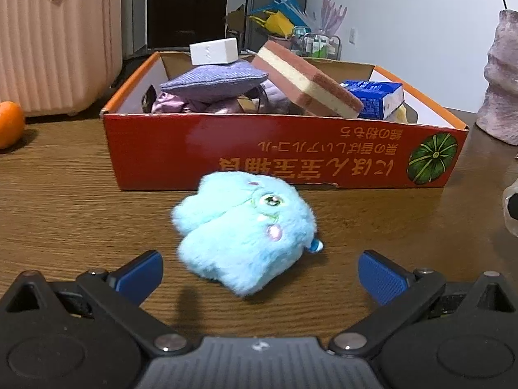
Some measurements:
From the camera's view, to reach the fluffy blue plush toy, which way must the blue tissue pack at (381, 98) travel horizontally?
left
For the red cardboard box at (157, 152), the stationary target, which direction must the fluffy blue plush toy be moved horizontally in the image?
left
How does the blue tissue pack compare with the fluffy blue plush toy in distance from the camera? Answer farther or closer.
farther
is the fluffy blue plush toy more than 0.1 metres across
no
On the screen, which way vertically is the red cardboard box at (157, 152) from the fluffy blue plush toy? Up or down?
up
